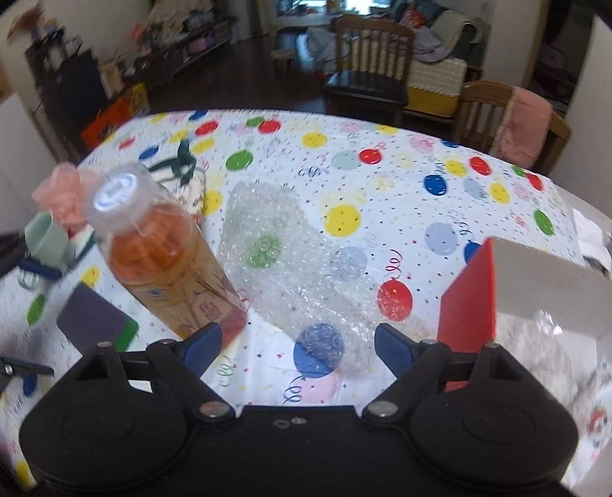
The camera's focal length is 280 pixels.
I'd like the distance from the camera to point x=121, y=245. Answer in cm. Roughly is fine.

13 centimeters

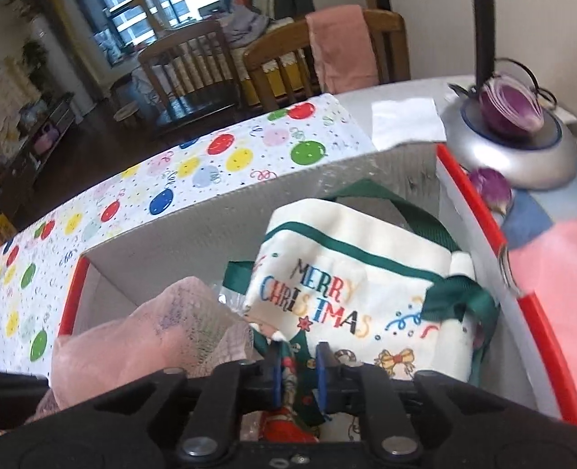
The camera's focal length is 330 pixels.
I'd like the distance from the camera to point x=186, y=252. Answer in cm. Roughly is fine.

25 centimeters

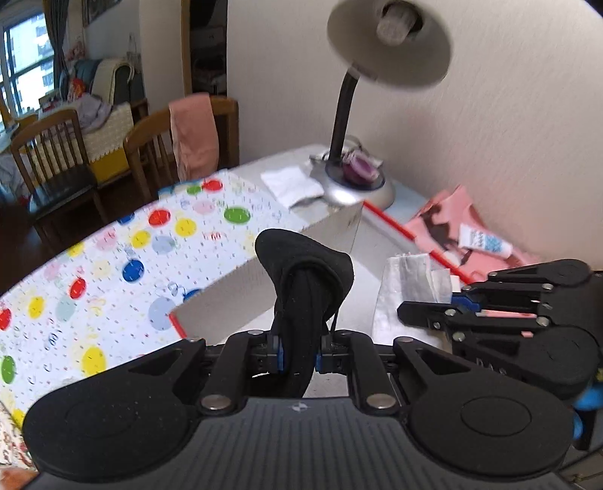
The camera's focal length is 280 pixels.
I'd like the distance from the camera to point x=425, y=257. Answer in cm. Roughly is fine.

18 centimeters

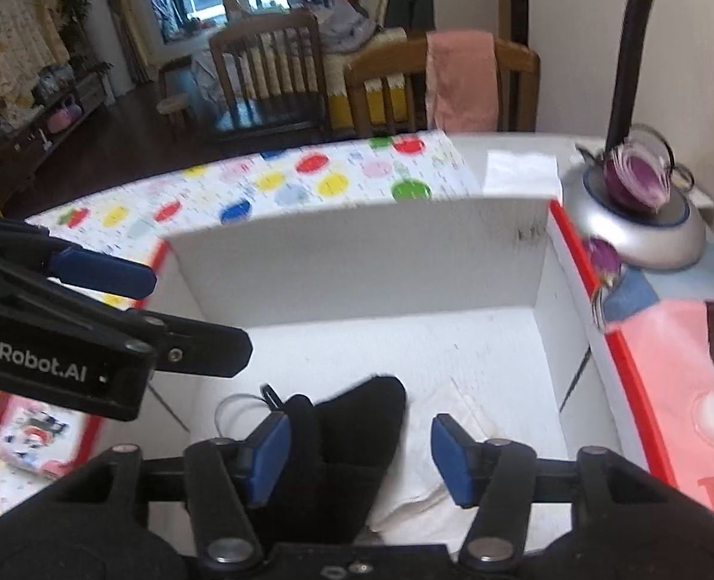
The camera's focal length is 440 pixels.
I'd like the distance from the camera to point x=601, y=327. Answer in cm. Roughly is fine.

20 centimeters

